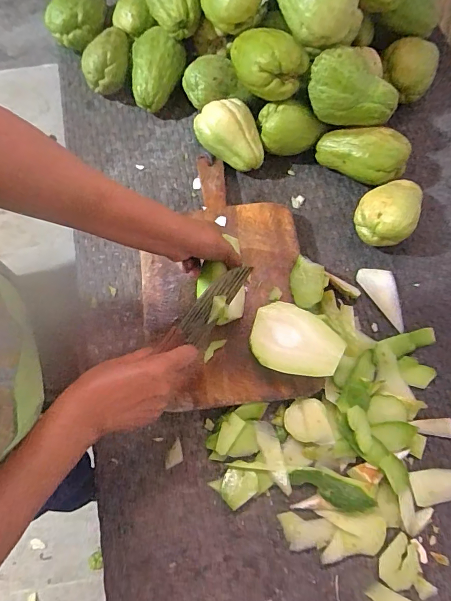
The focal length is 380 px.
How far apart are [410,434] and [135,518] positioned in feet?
1.181

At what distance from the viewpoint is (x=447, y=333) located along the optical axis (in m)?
0.560

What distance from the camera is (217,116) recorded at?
584 millimetres

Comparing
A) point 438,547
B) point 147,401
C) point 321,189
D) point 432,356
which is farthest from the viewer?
point 321,189

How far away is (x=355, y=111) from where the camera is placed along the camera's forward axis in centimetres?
56.6

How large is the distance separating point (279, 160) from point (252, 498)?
1.707 ft

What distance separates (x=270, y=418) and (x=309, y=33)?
531mm

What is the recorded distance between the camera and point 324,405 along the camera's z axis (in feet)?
1.655

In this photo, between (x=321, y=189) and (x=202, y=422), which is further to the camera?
(x=321, y=189)

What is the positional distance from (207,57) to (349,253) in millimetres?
390

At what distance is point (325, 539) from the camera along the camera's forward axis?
0.460 metres

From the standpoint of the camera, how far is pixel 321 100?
0.564 metres

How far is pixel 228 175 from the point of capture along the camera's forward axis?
0.637m

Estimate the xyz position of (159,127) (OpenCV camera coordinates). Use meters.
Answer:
(-0.116, -0.305, 0.672)

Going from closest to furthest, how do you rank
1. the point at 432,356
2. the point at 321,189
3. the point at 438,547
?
the point at 438,547, the point at 432,356, the point at 321,189

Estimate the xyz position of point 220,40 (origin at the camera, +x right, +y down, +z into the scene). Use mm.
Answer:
(-8, -431, 632)

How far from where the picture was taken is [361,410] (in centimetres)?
49.1

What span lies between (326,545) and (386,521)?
7.9cm

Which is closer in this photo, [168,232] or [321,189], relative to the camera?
[168,232]

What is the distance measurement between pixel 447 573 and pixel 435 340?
0.924ft

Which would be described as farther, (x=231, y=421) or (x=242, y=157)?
(x=242, y=157)

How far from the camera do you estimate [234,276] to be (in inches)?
17.62

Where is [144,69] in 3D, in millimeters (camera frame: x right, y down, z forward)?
(-133, -376, 622)
